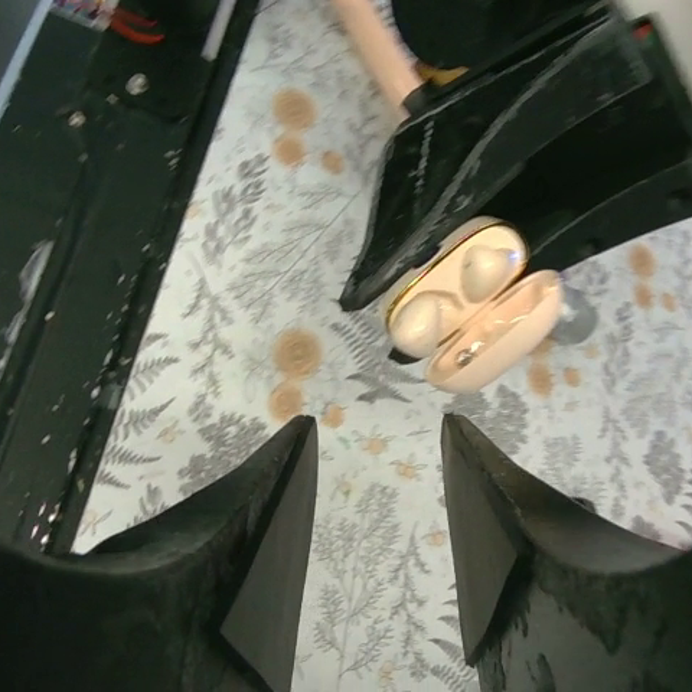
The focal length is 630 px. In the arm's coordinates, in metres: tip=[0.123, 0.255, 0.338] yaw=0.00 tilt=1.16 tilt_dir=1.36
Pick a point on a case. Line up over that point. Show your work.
Case: at (459, 296)
Where the gripper would land: (190, 479)
Offset right in the picture ≈ 0.041 m
Offset up in the picture ≈ 0.047 m
Picture right, in the arm's axes = (cos(yaw), sin(yaw)) = (cos(0.00), sin(0.00)) = (1.000, 0.000)
Picture up, in the arm's axes = (-sin(yaw), cos(yaw)) = (0.000, 1.000)
Move = offset right × picture right + offset up × picture up = 0.041 × (1.000, 0.000) + 0.047 × (0.000, 1.000) = (0.041, 0.047) m
New position = tip + move = (0.123, 0.255) + (0.041, 0.047) = (0.164, 0.302) m
Length of the move = √(0.041² + 0.047²) = 0.062 m
Lined up before the move (within 0.02 m)? 0.062 ≥ 0.02, so no
